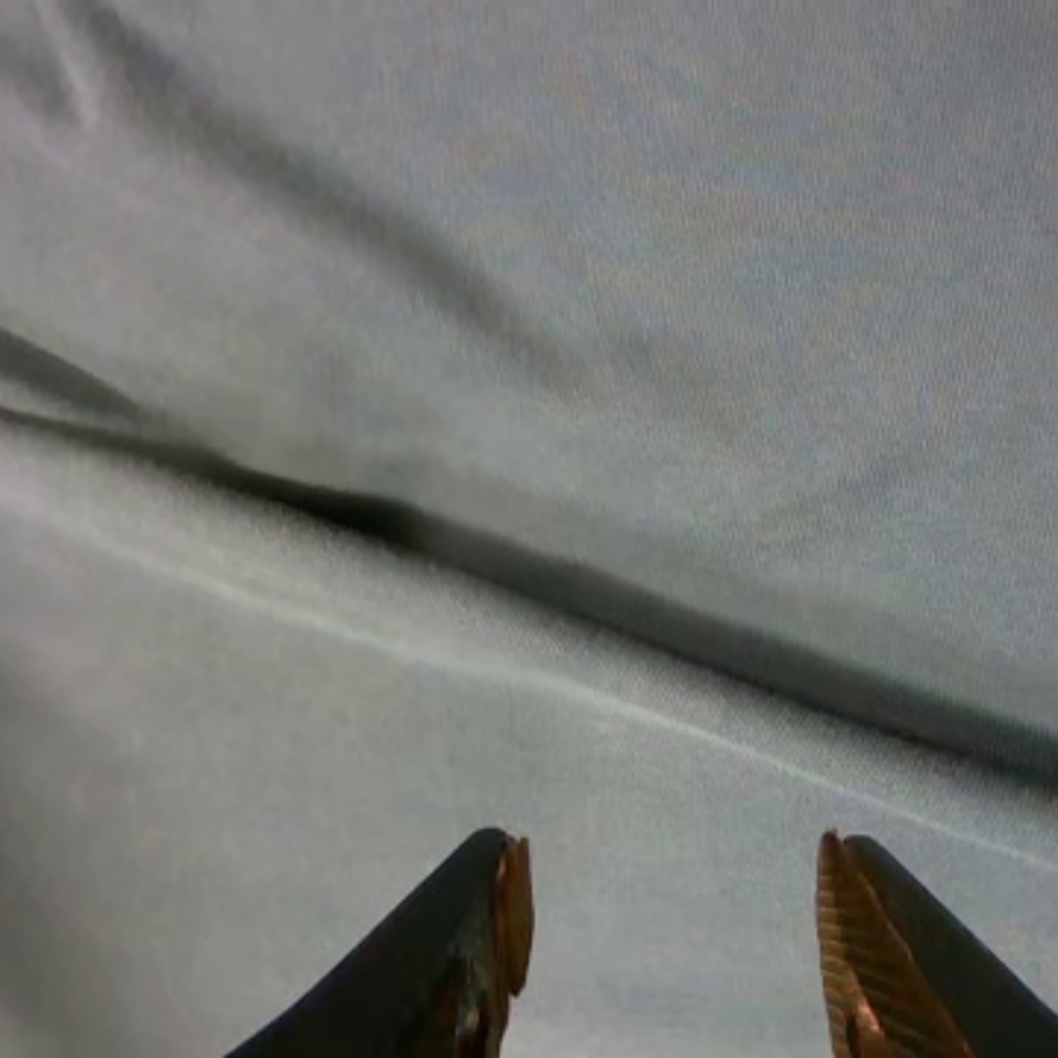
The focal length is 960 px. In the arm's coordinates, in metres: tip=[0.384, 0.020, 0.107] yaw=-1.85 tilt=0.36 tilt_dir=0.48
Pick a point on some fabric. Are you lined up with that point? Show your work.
Fabric: pixel (665, 436)
Spot straight below the gripper: (811, 597)
Error right in the picture ≈ -0.034 m
Error up in the picture ≈ 0.034 m
Picture right, in the arm's axes = (cos(yaw), sin(yaw)) = (cos(-1.85), sin(-1.85)) = (-0.276, -0.961)
Picture up, in the arm's axes = (-sin(yaw), cos(yaw)) = (0.961, -0.276)
Move = error right × picture right + error up × picture up = -0.034 × (-0.276, -0.961) + 0.034 × (0.961, -0.276) = (0.042, 0.023) m
Target = tip + move = (0.384, 0.020) + (0.042, 0.023) = (0.426, 0.043) m
Length of the move = √(0.042² + 0.023²) = 0.048 m
Lined up (within 0.02 m)? 0.048 ≥ 0.02, so no
